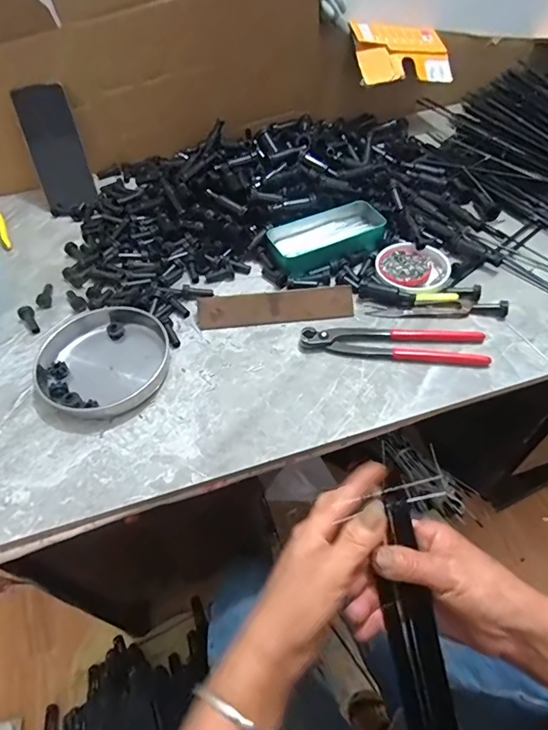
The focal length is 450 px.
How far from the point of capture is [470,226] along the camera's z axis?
2.013ft

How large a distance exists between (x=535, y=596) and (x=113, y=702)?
0.777 m

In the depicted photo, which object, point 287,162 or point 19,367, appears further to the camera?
point 287,162

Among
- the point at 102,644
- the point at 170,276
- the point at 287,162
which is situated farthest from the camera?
the point at 102,644

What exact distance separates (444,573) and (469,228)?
18.51 inches

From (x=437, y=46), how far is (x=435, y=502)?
3.149 feet

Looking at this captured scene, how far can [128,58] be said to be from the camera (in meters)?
0.688

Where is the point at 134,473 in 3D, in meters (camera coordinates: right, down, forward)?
(-0.131, 0.102, 0.420)

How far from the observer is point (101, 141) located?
76.0cm

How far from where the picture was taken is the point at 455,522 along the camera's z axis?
112.4 cm

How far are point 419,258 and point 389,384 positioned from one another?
199 mm

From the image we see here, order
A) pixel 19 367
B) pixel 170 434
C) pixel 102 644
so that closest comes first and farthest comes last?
pixel 170 434 < pixel 19 367 < pixel 102 644

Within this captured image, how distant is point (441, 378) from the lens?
47.1 cm

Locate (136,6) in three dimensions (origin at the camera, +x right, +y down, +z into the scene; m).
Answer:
(-0.194, -0.508, 0.634)

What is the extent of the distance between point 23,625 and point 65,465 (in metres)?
0.860

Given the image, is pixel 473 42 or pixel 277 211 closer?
pixel 277 211

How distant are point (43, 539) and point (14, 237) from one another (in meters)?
0.488

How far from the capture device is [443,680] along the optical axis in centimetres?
33.6

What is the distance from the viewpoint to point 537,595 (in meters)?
0.313

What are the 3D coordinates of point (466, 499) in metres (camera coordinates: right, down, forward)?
(0.495, 0.345, 1.147)

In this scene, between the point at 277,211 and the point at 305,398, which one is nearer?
the point at 305,398

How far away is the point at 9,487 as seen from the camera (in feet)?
1.369

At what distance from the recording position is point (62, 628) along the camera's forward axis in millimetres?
1039
